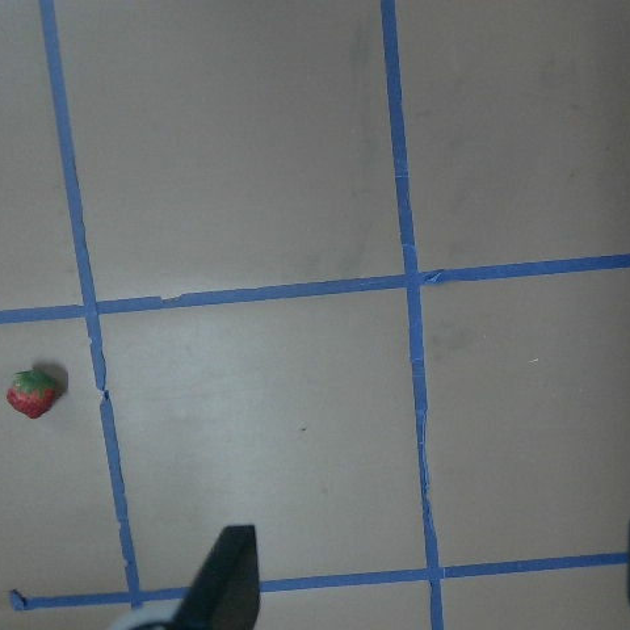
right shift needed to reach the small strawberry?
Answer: nope
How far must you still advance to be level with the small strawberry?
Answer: 27.8 cm
